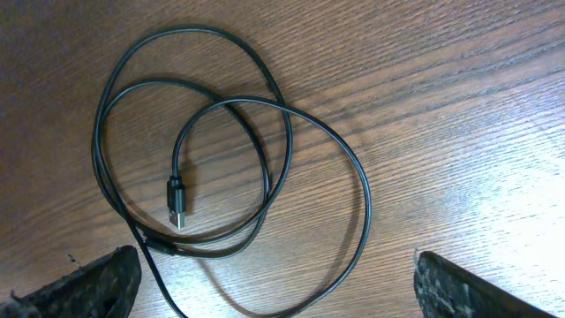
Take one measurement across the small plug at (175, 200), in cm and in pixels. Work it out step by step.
Physical size ~ 3.4 cm
Opposite edges: (175, 176), (177, 228)
Size in pixels = sqrt((177 - 175)**2 + (228 - 176)**2) = 52 px
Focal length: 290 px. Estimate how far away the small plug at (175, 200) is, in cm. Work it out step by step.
Distance from the camera = focal length * physical size / size in pixels = 290 * 3.4 / 52 = 19.0 cm
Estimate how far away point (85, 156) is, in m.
0.195
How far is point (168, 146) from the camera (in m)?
0.181
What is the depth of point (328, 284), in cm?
18.6
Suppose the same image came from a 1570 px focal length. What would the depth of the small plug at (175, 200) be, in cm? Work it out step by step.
Distance from the camera = focal length * physical size / size in pixels = 1570 * 3.4 / 52 = 102.7 cm
